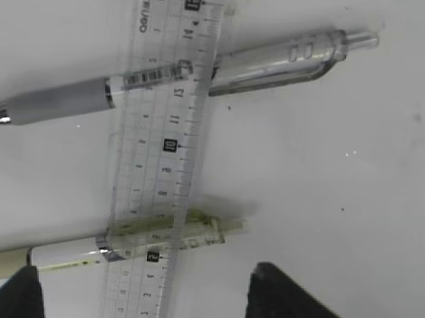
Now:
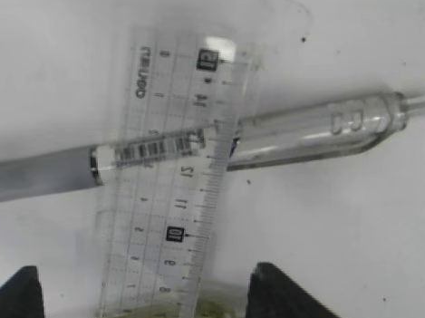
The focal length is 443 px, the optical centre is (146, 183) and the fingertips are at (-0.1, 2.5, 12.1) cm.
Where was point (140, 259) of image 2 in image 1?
[142, 167]
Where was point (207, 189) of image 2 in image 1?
[194, 107]
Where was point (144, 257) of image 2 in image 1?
[146, 165]
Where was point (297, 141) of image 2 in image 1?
[263, 68]
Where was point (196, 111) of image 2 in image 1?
[184, 43]
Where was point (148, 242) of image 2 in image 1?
[149, 152]
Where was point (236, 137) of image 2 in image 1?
[216, 66]
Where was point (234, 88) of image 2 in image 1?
[212, 23]
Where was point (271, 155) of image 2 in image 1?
[244, 81]
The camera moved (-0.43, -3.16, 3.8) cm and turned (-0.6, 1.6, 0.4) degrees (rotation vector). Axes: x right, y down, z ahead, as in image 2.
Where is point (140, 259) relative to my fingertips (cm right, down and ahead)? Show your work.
In image 1: (142, 167)
Lens distortion: small
Without the rotation = (142, 167) rotated by (0.6, -1.6, -0.4) degrees = (129, 162)
Shift in y = 162 − 259 = -97 px
Pixels from centre = 162 − 183 = -21 px
Depth = (focal length × move down − pixels from centre × move ahead) / shift = (443 × (-3.16) − (-21) × 3.8) / (-97) = (-1399.88 − (-79.8)) / (-97) = -1320.08 / (-97) = 13.6 cm
Right of the camera = (x − centre x) × depth / focal length = (140 − 146) × 13.6 / 443 = -0.2 cm
Down from the camera = (y − centre y) × depth / focal length = (259 − 183) × 13.6 / 443 = 2.3 cm
From the fingertips = (right, down, depth) − fingertips = (-0.2, 2.3, 13.6) − (-0.1, 2.5, 12.1) = (-0.1, -0.2, 1.5) cm
Would closing now pinch that exact spot? maybe
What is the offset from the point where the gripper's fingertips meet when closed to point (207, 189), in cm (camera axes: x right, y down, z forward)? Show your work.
In image 1: (194, 107)
Lens distortion: small
Without the rotation = (194, 107) rotated by (0.6, -1.6, -0.4) degrees = (181, 102)
Shift in y = 102 − 189 = -87 px
Pixels from centre = 102 − 183 = -81 px
Depth = (focal length × move down − pixels from centre × move ahead) / shift = (443 × (-3.16) − (-81) × 3.8) / (-87) = (-1399.88 − (-307.8)) / (-87) = -1092.08 / (-87) = 12.6 cm
Right of the camera = (x − centre x) × depth / focal length = (207 − 146) × 12.6 / 443 = 1.7 cm
Down from the camera = (y − centre y) × depth / focal length = (189 − 183) × 12.6 / 443 = 0.2 cm
From the fingertips = (right, down, depth) − fingertips = (1.7, 0.2, 12.6) − (-0.1, 2.5, 12.1) = (1.8, -2.3, 0.5) cm
Would closing now pinch that exact spot? no
